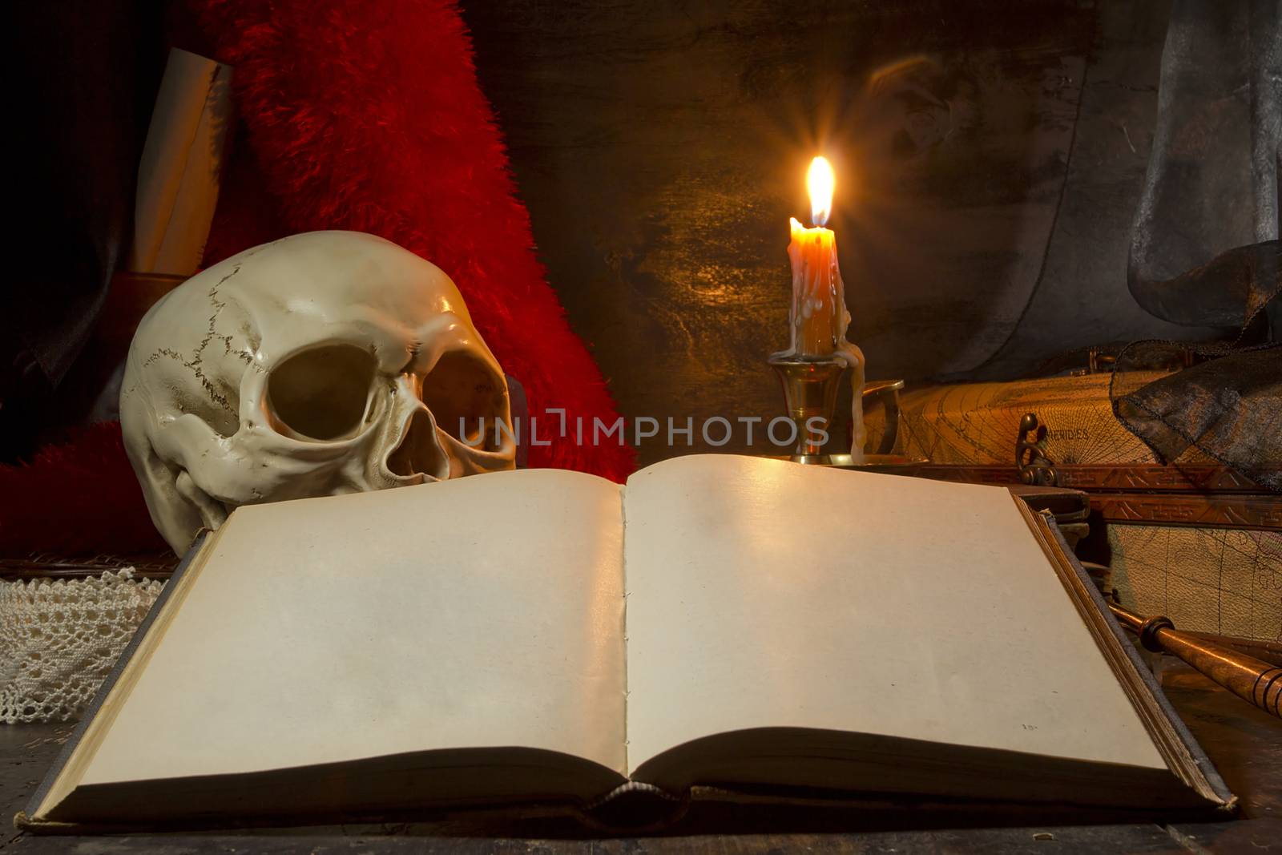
what depth is the brass candle holder at
Use a full sentence. Answer: The brass candle holder lies at roughly 65.8 cm from the camera.
Say the depth of the human skull. Use a full sentence. Answer: The human skull lies at roughly 57.9 cm from the camera.
Given the lit candle at x=824, y=296 and the antique book at x=619, y=653, return the one farther from the camera. Use a full sentence. Answer: Between the lit candle at x=824, y=296 and the antique book at x=619, y=653, the greater distance from the camera belongs to the lit candle.
